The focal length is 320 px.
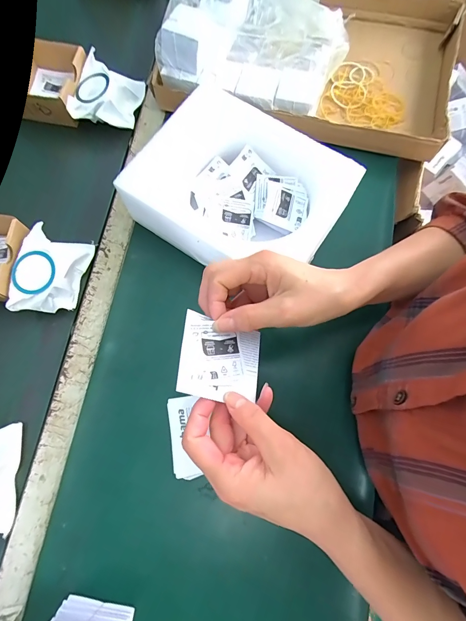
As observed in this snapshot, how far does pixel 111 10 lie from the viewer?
57.5 cm

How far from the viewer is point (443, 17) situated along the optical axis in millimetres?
489

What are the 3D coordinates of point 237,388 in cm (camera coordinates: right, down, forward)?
(0.4, 6.7, 26.7)

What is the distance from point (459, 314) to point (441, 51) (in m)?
0.500

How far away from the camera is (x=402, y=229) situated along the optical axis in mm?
481

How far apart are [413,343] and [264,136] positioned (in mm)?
301

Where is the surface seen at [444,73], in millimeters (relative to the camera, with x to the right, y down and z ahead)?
(287, -323, 447)

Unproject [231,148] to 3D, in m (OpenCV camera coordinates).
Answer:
(-0.003, -0.203, 0.409)

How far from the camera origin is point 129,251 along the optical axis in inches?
16.86

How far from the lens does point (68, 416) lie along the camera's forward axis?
373mm

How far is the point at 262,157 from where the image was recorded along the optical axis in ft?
1.376

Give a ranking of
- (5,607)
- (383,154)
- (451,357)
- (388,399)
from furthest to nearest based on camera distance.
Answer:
1. (383,154)
2. (5,607)
3. (388,399)
4. (451,357)

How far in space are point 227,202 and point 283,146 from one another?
98 mm

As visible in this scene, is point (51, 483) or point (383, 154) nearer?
point (51, 483)

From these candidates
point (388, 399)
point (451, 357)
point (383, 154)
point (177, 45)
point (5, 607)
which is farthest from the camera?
point (383, 154)

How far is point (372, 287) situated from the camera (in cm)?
28.2

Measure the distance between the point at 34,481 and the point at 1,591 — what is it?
4.25 inches

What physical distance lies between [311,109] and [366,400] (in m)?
0.381

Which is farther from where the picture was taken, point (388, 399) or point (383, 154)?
point (383, 154)

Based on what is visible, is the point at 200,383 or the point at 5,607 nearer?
the point at 200,383

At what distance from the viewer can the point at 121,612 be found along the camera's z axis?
31.3 cm

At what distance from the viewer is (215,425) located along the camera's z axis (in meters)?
0.257

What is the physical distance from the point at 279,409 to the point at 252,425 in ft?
0.732
